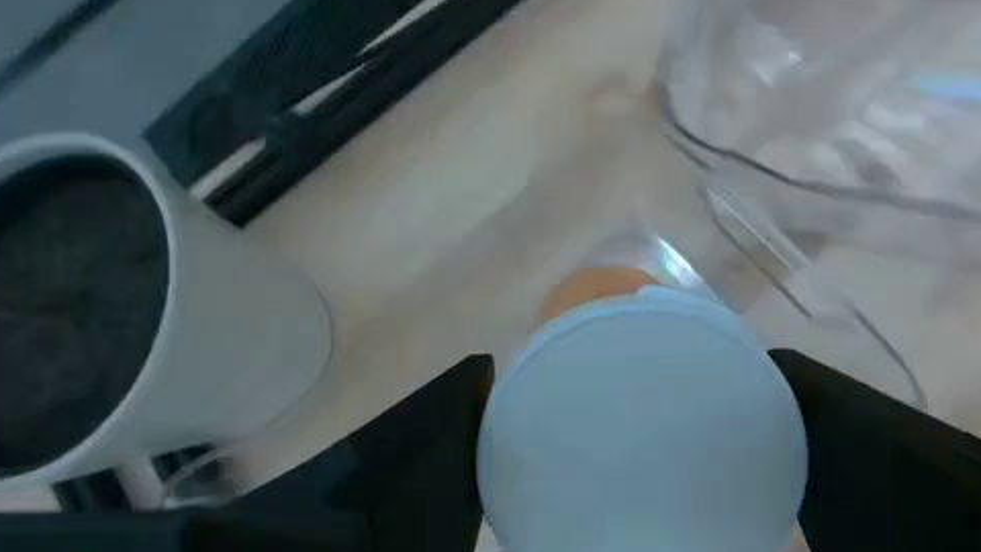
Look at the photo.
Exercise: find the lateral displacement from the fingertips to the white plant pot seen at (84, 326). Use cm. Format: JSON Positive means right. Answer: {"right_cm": -18.9}
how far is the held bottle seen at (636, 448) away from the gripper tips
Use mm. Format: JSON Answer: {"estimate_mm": 26}
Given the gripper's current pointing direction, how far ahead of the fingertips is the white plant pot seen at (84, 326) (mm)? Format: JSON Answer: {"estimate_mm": 123}
